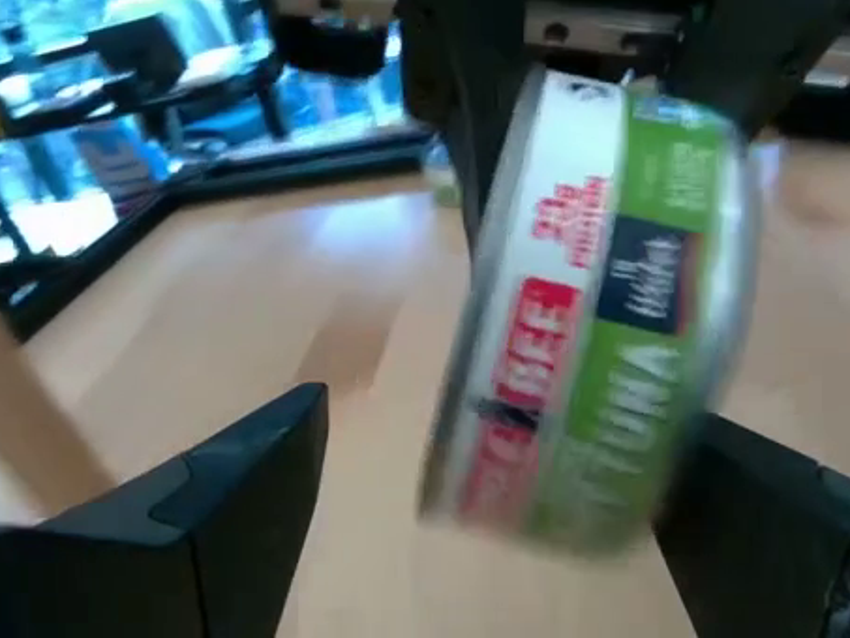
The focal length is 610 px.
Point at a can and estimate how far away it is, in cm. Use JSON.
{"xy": [595, 349], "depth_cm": 7.5}
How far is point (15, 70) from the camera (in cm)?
211.6
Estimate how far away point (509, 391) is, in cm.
7.8
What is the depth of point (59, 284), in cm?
48.0
